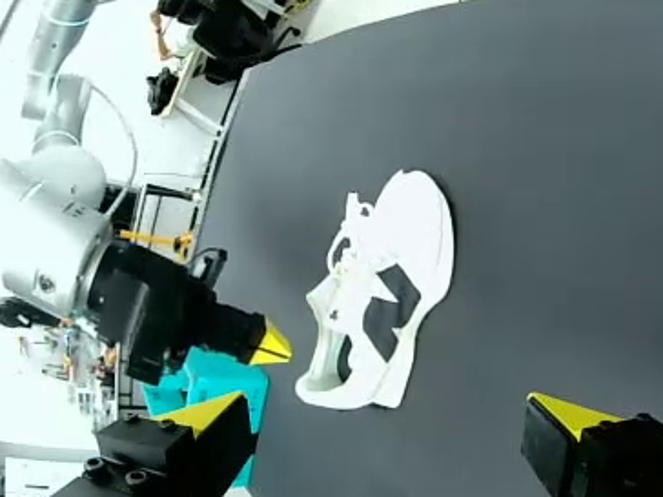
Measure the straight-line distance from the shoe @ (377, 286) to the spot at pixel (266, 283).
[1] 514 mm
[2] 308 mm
2
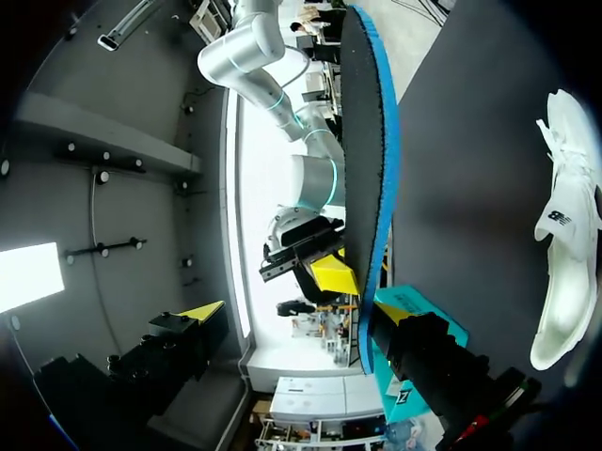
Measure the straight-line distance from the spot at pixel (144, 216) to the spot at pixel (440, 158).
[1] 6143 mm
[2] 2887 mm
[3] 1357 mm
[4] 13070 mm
2
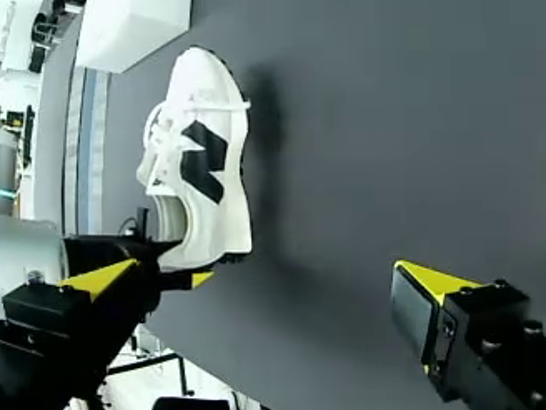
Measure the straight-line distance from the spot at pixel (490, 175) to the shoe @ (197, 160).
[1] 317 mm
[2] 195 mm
1
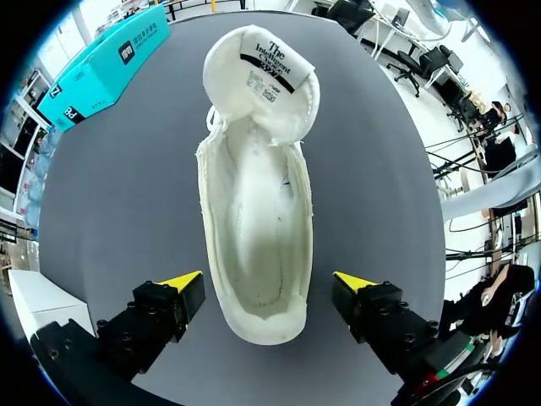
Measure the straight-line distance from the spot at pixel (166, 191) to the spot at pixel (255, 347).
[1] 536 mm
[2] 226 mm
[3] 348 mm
2
